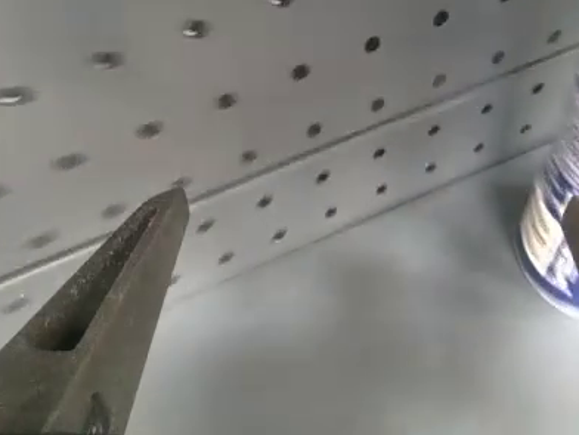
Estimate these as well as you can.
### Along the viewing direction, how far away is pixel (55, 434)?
About 69 mm

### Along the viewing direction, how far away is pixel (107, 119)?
About 134 mm

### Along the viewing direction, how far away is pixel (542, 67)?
About 177 mm

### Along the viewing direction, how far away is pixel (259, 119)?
About 150 mm

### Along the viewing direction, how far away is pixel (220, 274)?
About 202 mm

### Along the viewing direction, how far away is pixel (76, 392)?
About 76 mm

